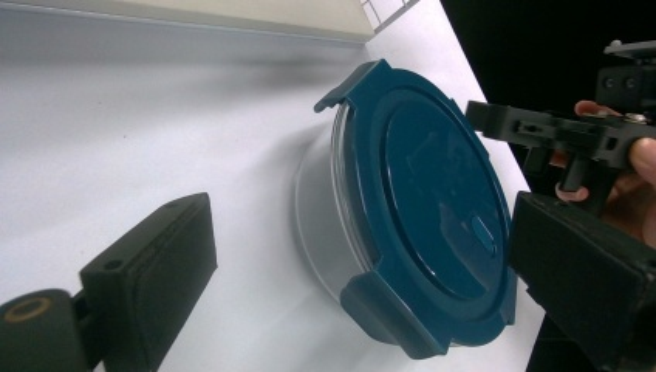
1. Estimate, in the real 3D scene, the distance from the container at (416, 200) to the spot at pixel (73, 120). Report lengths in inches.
5.8 in
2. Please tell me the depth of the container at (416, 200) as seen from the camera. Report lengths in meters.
0.159 m
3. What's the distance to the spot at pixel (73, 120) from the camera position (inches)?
5.1 in
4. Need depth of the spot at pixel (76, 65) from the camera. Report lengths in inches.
5.4 in
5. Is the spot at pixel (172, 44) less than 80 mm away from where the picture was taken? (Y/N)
N
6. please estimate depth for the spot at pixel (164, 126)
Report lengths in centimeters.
15.4 cm
